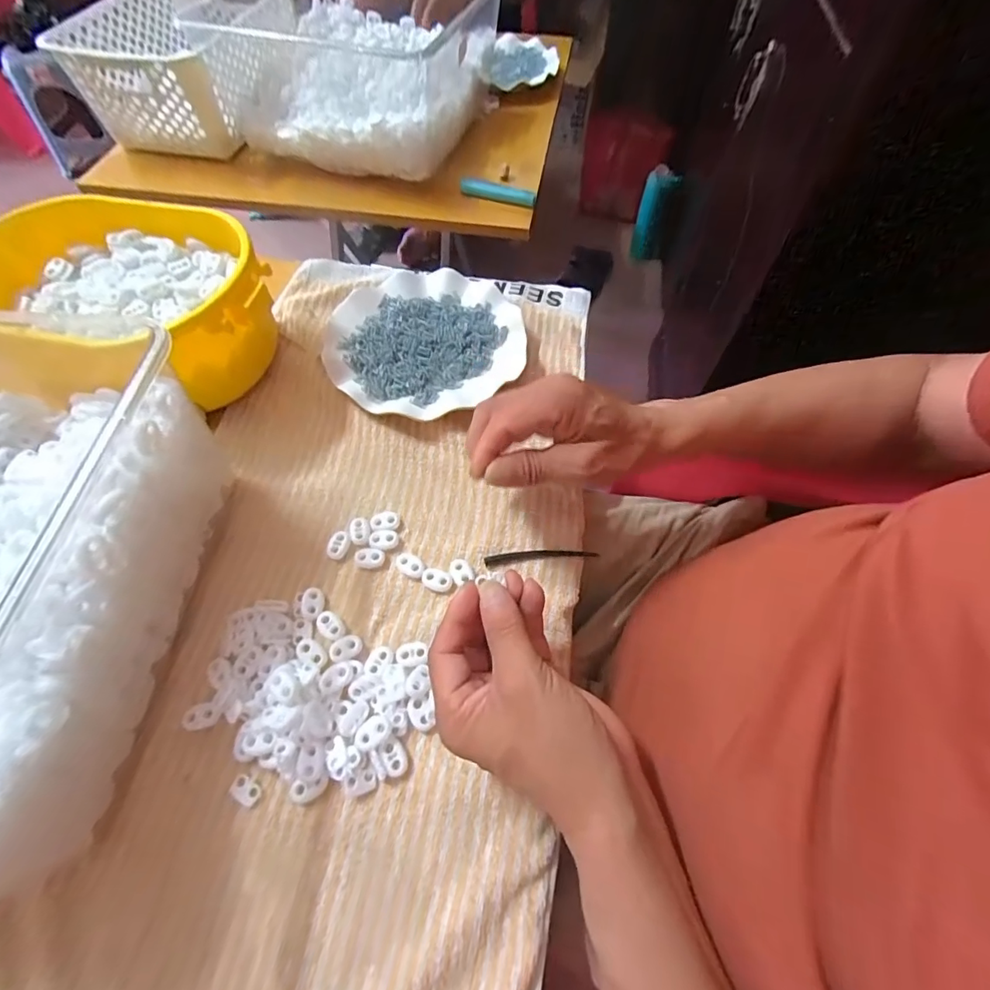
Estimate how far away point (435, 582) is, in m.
0.339
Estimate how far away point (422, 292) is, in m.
0.432
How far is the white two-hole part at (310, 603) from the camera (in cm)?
33.2
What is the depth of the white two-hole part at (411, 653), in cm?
31.5
